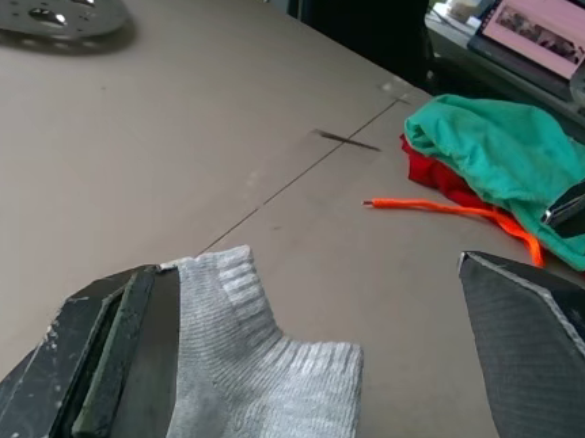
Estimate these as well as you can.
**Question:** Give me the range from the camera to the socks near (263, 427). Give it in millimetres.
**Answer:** 146 mm.

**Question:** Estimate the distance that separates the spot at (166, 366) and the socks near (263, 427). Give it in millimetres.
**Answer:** 73 mm.

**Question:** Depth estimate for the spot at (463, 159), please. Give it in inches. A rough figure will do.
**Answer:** 16 in.

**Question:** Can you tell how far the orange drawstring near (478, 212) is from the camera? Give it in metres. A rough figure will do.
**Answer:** 0.42 m.

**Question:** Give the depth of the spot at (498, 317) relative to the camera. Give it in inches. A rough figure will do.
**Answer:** 4 in.

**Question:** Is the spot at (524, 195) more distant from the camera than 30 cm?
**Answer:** Yes.

